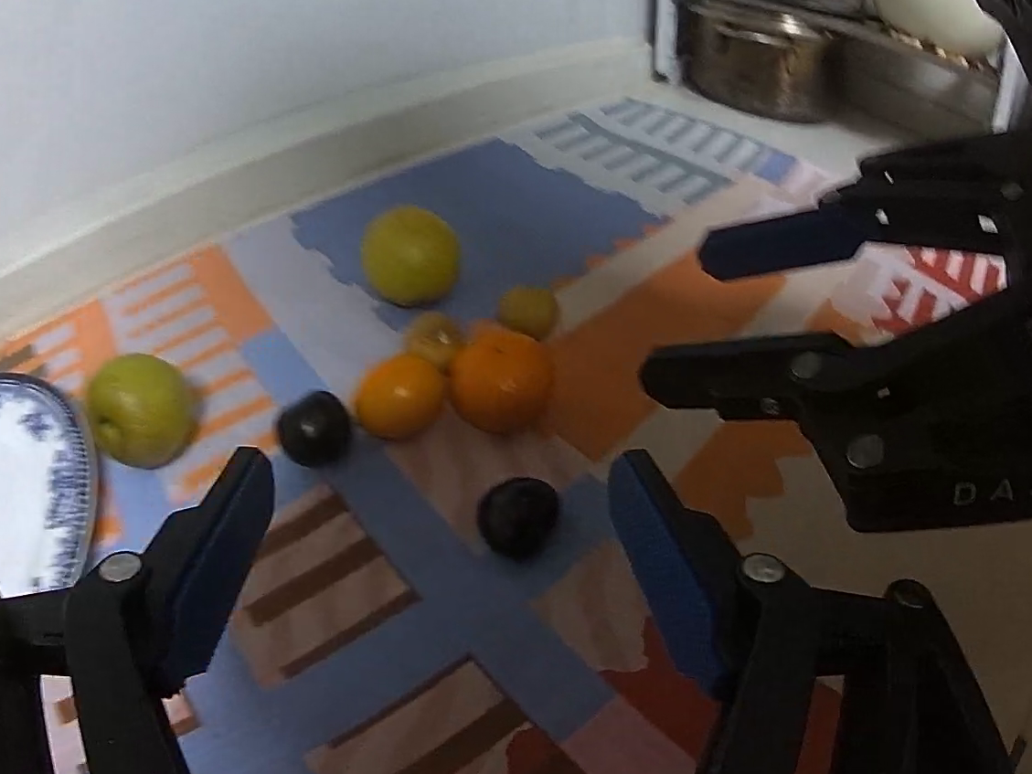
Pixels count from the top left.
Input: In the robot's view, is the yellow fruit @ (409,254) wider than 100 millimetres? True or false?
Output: False.
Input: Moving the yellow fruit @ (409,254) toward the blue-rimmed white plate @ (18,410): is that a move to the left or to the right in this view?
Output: left
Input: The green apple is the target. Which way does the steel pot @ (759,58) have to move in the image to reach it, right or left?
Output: left
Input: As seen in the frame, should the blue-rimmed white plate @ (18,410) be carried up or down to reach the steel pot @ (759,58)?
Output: up
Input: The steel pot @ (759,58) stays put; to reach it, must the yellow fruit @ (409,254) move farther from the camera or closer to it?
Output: farther
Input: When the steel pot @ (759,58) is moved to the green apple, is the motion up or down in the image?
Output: down
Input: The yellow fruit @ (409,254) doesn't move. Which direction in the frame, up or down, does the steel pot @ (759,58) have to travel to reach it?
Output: down
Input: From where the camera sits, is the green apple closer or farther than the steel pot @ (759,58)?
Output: closer
